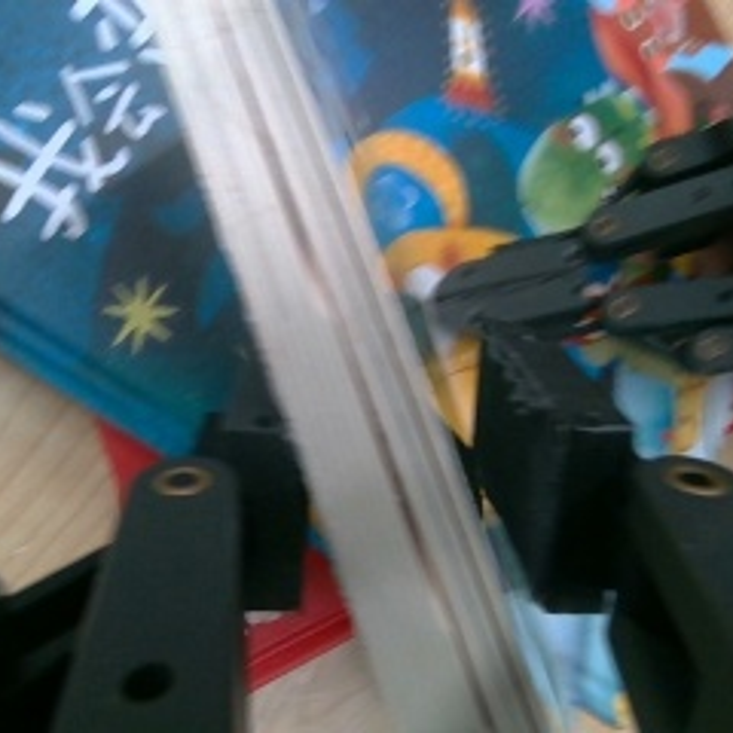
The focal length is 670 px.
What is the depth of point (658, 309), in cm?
17.0
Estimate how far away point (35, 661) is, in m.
0.064
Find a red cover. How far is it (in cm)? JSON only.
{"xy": [291, 649], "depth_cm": 18.8}
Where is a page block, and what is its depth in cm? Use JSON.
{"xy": [340, 398], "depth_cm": 8.4}
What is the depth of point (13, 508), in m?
0.175
